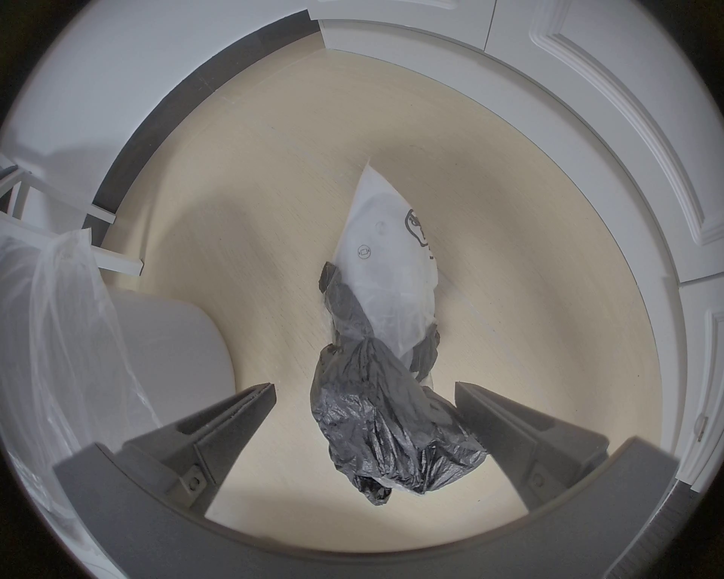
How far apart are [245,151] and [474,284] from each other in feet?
1.187

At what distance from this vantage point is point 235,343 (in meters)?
0.196

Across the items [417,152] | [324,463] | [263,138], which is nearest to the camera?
[324,463]

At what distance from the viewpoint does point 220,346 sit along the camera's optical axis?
186 mm

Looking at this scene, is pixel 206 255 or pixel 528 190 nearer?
pixel 528 190

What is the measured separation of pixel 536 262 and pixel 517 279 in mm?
36

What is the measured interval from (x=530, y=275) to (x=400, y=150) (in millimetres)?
205

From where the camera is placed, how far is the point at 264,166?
22.2 cm

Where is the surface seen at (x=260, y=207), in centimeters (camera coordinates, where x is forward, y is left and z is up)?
(21.3, 12.6, 10.1)

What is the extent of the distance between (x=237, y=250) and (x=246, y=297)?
62 mm

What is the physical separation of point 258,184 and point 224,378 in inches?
9.46

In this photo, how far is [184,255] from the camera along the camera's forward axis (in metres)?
0.223

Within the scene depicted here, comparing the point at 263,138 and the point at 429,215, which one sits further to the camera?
the point at 263,138

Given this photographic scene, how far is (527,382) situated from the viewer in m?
0.153

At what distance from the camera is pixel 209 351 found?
0.595 feet

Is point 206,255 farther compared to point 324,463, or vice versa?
point 206,255

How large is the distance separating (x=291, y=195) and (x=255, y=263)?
9.0 cm

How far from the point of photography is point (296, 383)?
0.595ft

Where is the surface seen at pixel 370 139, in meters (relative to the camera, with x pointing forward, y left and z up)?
(0.208, -0.010, 0.189)

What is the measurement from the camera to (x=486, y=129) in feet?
0.638

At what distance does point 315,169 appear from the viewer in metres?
0.210

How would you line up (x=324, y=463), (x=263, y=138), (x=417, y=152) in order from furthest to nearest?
(x=263, y=138) > (x=417, y=152) > (x=324, y=463)

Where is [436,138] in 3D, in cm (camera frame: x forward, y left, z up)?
(19.9, -9.4, 19.2)
